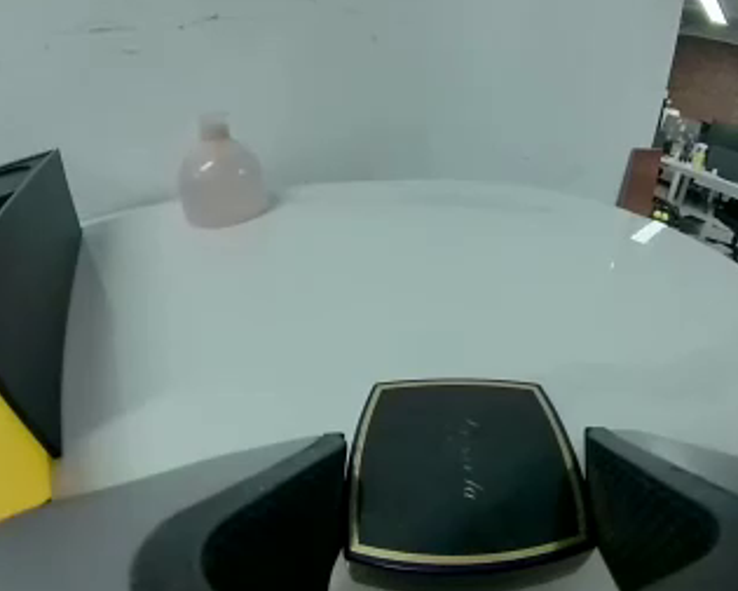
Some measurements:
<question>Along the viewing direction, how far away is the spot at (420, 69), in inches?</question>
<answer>17.6 inches</answer>
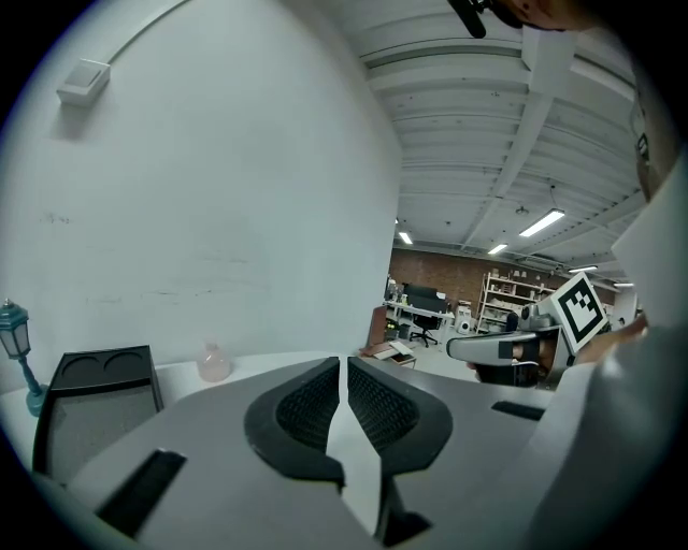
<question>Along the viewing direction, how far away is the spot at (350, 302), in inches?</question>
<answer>41.7 inches</answer>
